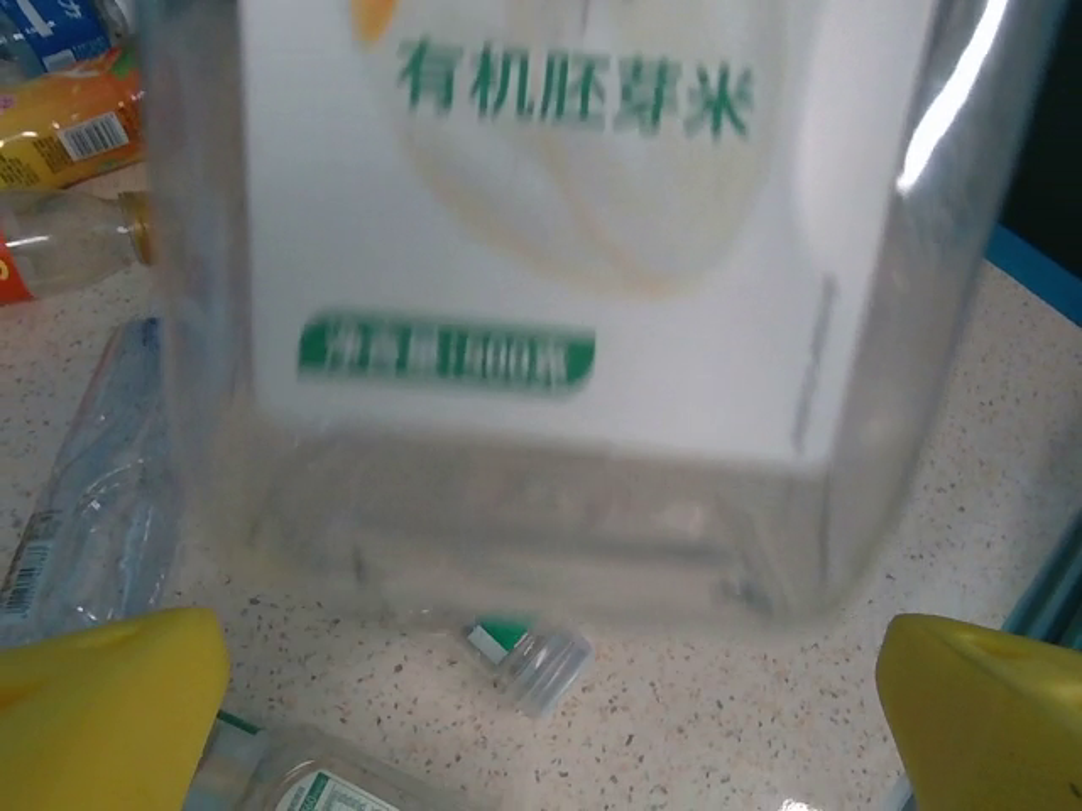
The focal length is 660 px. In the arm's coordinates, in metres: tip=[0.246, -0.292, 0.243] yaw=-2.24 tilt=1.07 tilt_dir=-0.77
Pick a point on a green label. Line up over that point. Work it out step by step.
Green label: pixel (502, 631)
Where the gripper would land: (451, 776)
Gap right in the image ~ 0.015 m
Gap up in the image ~ 0.052 m
Image right, in the arm's axes = (cos(yaw), sin(yaw)) = (cos(-2.24), sin(-2.24)) = (-0.620, -0.784)
Image up, in the arm's axes = (-sin(yaw), cos(yaw)) = (0.784, -0.620)
Move = gap right * image right + gap up * image up = 0.015 * (-0.620, -0.784) + 0.052 * (0.784, -0.620) = (0.031, -0.044) m
New position = tip + move = (0.246, -0.292) + (0.031, -0.044) = (0.277, -0.336) m
Distance to move = sqrt(0.031**2 + (-0.044)**2) = 0.054 m
Lined up before moving (within 0.02 m)? 0.054 >= 0.02, so no
